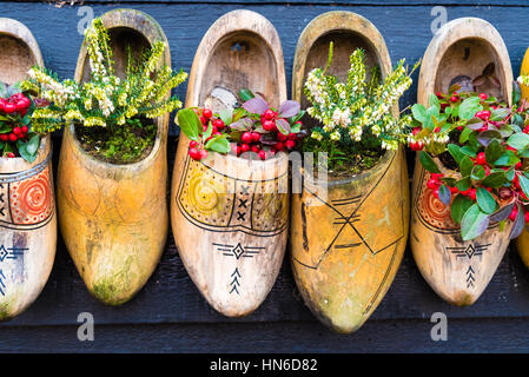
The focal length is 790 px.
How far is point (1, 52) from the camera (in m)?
0.75
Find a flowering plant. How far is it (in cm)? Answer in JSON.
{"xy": [108, 98], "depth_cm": 68.4}
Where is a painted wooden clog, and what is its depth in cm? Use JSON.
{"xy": [346, 207], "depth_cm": 70.5}
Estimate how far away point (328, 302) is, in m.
0.72
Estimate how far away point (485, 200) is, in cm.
67.3
